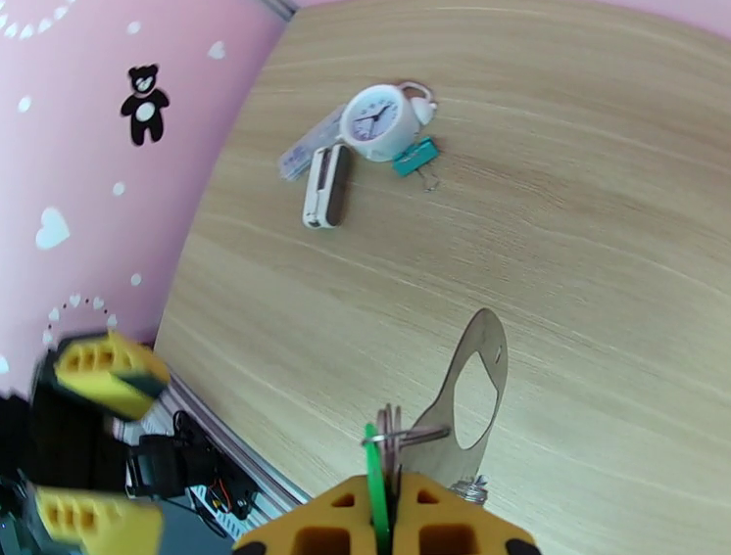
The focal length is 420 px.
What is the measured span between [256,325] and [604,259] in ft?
1.39

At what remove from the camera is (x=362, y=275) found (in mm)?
461

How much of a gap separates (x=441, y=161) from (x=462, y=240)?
0.10m

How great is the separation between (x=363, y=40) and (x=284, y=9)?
292mm

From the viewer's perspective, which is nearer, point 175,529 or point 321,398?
point 321,398

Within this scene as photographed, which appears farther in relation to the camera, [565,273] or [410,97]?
[410,97]

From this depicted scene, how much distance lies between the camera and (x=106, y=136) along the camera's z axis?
55.7 centimetres

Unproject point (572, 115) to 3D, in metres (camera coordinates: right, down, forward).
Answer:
(0.215, -0.172, 0.364)

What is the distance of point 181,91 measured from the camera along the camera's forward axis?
63.6 cm

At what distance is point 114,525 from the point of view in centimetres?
10.7

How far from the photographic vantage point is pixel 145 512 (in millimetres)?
117

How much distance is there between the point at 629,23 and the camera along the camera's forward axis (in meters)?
0.34

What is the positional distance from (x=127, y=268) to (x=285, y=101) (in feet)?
1.35

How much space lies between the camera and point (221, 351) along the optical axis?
1.851 ft

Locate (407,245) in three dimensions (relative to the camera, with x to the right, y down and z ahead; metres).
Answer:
(0.044, -0.034, 0.439)

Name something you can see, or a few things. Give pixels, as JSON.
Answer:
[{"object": "green key", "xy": [372, 471]}]

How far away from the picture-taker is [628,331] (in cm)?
30.2

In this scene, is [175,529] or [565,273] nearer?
[565,273]
